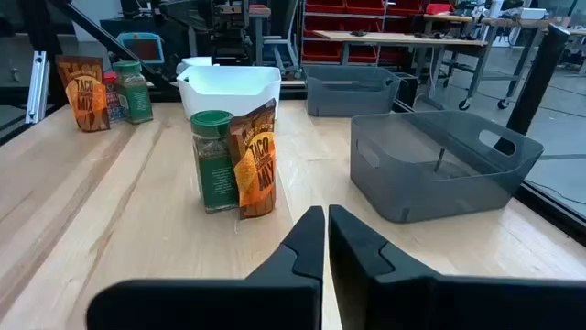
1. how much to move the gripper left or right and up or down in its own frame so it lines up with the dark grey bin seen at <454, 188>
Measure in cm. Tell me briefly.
Move the gripper 15.8 cm right and 7.6 cm down.
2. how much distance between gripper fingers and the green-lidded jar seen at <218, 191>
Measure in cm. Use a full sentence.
The straight-line distance between the gripper tips and the green-lidded jar seen at <218, 191> is 23.9 cm.
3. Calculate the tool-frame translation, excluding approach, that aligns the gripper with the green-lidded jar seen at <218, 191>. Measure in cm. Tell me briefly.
You'd move 9.5 cm left and 8.6 cm down.
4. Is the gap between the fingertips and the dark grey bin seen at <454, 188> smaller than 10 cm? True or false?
False.
